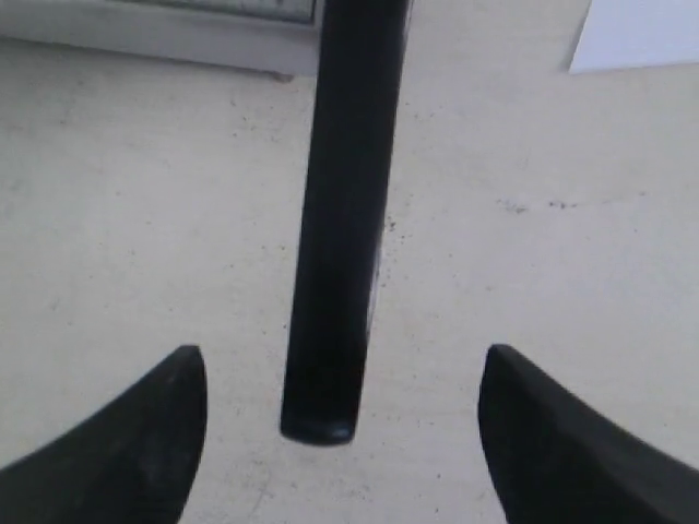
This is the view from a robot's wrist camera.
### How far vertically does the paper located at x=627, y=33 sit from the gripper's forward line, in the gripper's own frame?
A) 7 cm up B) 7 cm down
A

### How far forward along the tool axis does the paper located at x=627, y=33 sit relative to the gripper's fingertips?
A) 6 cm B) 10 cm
B

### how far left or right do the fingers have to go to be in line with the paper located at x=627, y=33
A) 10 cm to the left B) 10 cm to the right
B

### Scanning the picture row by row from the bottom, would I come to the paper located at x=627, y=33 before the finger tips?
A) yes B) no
B

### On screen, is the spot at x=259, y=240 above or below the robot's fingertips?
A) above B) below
A

